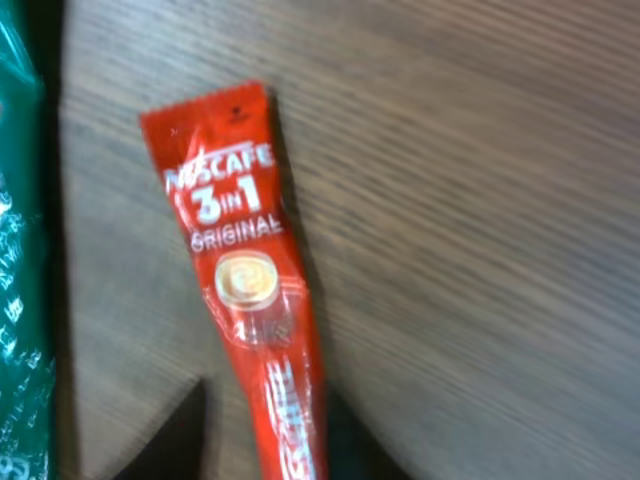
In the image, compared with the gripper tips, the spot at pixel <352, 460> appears lower.
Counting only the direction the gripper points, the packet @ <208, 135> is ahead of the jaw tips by 4 cm.
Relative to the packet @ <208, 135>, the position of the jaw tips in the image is lower.
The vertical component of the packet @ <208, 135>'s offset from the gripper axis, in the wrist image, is 5 cm up.
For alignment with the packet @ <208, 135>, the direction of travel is left.
